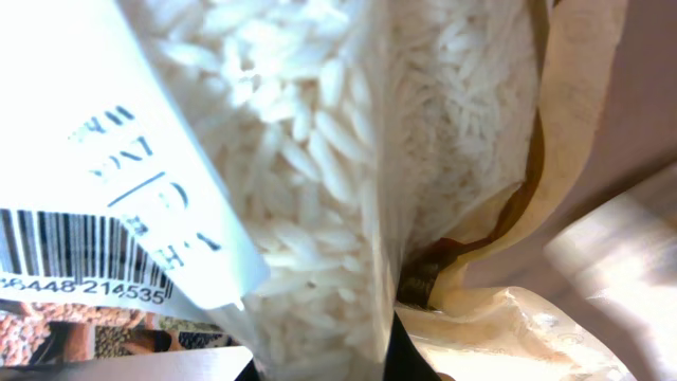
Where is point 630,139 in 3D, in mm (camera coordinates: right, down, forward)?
(230, -39, 265)

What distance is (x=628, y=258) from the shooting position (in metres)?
0.23

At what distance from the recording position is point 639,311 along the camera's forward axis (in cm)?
23.3

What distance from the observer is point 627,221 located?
0.25m

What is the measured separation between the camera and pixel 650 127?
0.26m

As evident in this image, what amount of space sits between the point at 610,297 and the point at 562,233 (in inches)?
2.05

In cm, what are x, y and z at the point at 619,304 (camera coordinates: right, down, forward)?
(19.8, 8.0, 23.7)

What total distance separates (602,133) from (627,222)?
70 millimetres

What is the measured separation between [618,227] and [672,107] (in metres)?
0.10

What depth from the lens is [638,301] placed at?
23.0 cm

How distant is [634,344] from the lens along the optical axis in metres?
0.26

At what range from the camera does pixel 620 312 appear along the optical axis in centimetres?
24.0

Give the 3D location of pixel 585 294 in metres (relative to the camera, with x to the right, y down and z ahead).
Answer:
(0.197, 0.083, 0.268)

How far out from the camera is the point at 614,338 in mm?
265

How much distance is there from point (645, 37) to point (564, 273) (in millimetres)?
193

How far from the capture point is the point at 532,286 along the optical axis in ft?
0.89

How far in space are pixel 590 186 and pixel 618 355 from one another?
0.13 m

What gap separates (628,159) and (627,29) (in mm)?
101
